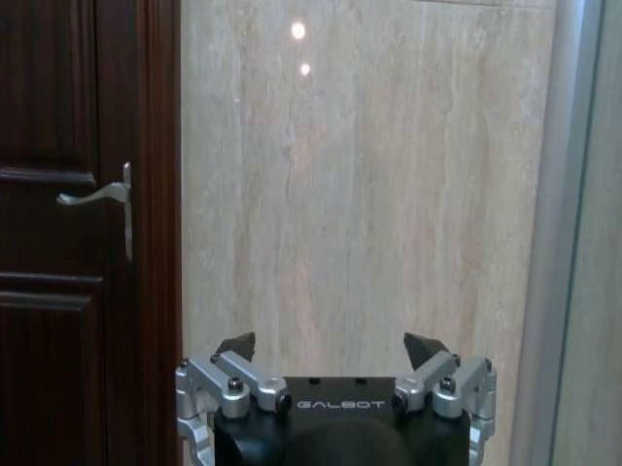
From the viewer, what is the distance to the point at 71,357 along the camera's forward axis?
1.869 feet

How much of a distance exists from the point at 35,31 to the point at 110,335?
1.323 feet

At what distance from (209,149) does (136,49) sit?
0.442 ft

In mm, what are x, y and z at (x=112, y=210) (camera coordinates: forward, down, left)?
(538, -38, 349)

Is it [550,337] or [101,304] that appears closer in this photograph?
[550,337]

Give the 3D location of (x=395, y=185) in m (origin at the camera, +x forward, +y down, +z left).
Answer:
(0.432, -0.056, -0.113)

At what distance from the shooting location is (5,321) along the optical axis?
0.566 meters

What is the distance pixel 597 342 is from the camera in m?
0.389

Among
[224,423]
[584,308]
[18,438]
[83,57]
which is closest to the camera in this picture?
[224,423]

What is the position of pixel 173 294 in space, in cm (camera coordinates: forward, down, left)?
(43.0, 5.7, 19.3)

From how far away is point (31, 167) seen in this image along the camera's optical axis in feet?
1.770

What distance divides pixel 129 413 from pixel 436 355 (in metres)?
0.619

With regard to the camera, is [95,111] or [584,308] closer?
[584,308]

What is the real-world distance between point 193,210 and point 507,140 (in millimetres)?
440

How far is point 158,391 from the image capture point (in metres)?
0.438

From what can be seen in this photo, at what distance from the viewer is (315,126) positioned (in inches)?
16.81

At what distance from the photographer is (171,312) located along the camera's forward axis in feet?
1.417

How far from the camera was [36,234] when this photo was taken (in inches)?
21.58

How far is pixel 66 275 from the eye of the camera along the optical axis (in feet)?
1.818

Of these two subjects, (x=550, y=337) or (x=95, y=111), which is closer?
(x=550, y=337)

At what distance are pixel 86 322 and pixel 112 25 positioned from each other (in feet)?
1.277

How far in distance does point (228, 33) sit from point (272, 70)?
0.227ft

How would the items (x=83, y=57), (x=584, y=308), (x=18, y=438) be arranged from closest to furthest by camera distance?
(x=584, y=308), (x=83, y=57), (x=18, y=438)
